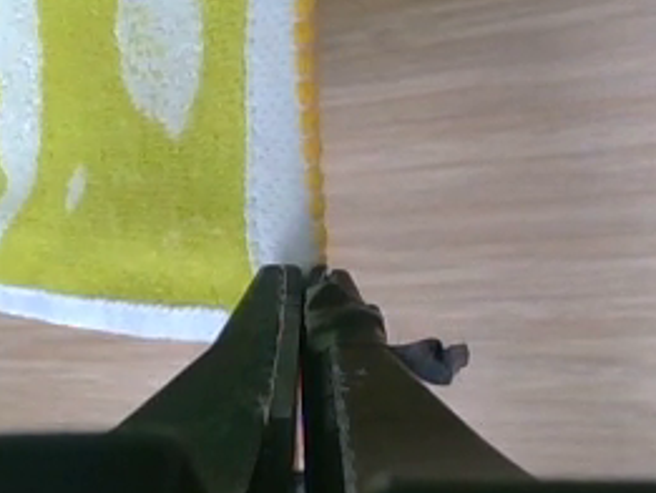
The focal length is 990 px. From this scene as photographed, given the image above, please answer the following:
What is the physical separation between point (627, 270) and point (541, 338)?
3.0 cm

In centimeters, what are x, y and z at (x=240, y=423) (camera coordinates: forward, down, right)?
(8.7, 1.5, -0.8)

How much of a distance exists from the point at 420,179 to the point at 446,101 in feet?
0.071

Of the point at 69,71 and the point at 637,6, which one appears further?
the point at 69,71

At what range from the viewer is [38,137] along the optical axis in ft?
0.751

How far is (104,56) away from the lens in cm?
21.0

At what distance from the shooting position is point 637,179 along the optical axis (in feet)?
0.671

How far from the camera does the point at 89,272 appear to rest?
227mm

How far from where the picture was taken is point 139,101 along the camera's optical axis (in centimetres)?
20.7

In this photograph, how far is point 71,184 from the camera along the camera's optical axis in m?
0.226

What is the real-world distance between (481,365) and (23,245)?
117 millimetres

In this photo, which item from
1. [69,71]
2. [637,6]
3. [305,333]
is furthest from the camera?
[69,71]

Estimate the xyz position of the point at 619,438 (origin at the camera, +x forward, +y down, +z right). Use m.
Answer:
(0.250, 0.048, 0.073)

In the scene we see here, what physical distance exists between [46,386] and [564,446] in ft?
0.541

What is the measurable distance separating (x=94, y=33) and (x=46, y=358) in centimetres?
13.8

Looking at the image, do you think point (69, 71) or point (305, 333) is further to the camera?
point (69, 71)

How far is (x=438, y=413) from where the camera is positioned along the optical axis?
0.298 feet

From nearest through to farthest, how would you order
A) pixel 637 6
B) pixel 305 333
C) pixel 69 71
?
pixel 305 333 → pixel 637 6 → pixel 69 71

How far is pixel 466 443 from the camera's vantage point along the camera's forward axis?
8.4cm

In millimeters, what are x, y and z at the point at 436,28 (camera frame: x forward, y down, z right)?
(199, -45, 22)

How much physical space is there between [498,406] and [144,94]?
12.2cm

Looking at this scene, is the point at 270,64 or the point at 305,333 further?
the point at 270,64

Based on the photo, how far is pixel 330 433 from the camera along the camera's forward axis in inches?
3.42
